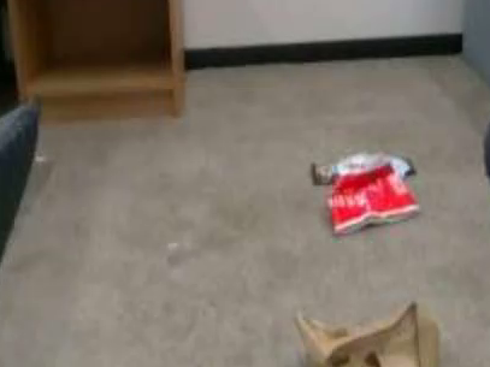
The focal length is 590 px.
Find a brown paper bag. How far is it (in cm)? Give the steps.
Position in the image: (379, 357)
Endpoints: (308, 358), (438, 347)
Size in the image = √((438 - 308)² + (358 - 347)²) = 130 px
Real size ≈ 16.7 cm
Distance from the camera = focal length · real size / size in the image = 590 · 16.7 / 130 = 75.8 cm
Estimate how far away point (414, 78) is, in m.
1.633
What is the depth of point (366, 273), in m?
0.924
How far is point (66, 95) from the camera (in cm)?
148.0
